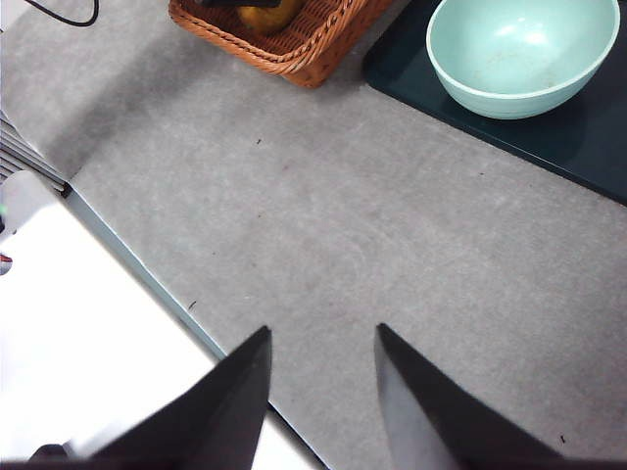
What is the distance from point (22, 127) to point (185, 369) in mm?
385

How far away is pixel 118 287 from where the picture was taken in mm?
390

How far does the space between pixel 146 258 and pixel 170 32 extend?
27.5cm

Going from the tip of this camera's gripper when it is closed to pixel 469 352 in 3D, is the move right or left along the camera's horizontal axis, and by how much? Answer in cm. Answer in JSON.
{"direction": "right", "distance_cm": 9.4}

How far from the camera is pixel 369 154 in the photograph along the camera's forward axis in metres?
0.363

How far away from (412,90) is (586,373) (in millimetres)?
243

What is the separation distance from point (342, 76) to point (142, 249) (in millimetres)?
239

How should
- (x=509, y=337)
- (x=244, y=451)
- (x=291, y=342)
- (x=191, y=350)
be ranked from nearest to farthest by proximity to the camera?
(x=244, y=451) → (x=509, y=337) → (x=291, y=342) → (x=191, y=350)

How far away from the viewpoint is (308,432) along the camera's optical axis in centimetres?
29.5

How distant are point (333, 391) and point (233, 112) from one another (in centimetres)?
27.5

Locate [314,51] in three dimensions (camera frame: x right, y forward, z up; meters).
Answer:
(-0.005, 0.344, 0.142)

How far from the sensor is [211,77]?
1.499 feet

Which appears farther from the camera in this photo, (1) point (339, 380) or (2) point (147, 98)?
(2) point (147, 98)

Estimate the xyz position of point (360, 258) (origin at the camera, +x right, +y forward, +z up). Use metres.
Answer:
(0.029, 0.330, -0.019)

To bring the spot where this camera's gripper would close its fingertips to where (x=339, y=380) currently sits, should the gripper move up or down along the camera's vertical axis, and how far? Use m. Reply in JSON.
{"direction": "down", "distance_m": 0.071}

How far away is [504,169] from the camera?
0.324m

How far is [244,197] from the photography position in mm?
385

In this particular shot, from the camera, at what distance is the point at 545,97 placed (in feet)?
0.902

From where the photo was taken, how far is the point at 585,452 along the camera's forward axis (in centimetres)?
24.6

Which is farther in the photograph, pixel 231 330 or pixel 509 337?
pixel 231 330

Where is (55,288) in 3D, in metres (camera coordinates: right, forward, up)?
(-0.246, 0.410, -0.051)

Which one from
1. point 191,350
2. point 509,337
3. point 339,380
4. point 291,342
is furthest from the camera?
point 191,350

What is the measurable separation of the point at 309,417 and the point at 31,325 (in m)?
0.277

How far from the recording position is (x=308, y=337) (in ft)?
1.049

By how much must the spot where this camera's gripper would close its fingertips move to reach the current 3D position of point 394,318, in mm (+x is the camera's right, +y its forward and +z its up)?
(50, 183, -29)

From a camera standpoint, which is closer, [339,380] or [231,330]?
[339,380]

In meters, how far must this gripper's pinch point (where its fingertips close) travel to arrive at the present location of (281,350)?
0.209
